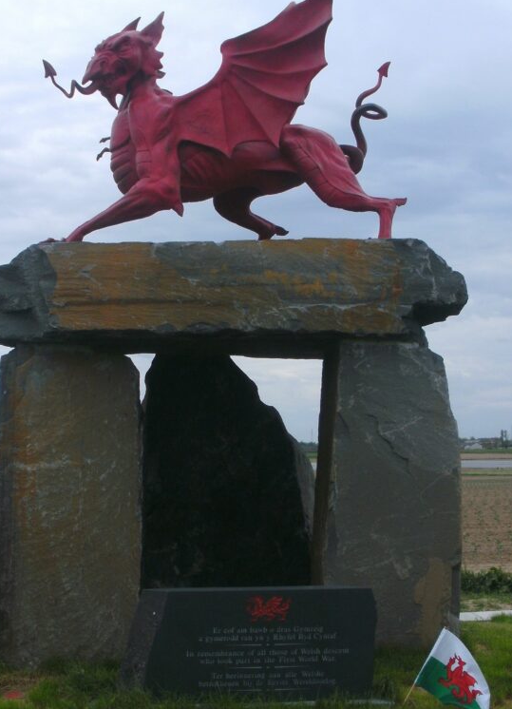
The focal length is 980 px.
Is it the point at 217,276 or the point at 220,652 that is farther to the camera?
the point at 217,276

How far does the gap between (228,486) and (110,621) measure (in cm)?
176

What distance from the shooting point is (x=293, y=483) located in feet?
23.4

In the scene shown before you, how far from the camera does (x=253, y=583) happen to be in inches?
273

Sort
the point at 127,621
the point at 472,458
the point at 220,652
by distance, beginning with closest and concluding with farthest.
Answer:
1. the point at 220,652
2. the point at 127,621
3. the point at 472,458

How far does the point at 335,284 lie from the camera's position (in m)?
5.75

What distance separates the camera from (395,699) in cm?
473

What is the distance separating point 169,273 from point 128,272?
0.77ft

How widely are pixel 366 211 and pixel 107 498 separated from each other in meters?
2.37

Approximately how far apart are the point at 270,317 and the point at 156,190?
41.6 inches

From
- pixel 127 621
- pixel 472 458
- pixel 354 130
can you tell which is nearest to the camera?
pixel 127 621

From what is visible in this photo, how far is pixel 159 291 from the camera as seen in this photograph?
223 inches

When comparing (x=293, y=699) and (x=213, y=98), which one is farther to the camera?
(x=213, y=98)

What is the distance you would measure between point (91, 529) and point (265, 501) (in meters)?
1.83

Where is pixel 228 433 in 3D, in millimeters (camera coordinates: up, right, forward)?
(-581, -202, 7199)

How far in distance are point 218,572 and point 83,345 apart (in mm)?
2127

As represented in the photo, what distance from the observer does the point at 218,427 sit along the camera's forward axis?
7.18 m

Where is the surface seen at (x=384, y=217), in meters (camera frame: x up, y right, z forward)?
(0.85, 0.79, 6.10)

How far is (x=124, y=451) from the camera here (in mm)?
5748

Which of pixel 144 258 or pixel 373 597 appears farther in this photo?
pixel 144 258

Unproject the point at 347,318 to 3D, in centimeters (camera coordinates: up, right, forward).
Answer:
(21, 53, 575)

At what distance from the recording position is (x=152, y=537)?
6944 mm

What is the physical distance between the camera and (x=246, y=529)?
7.05 m
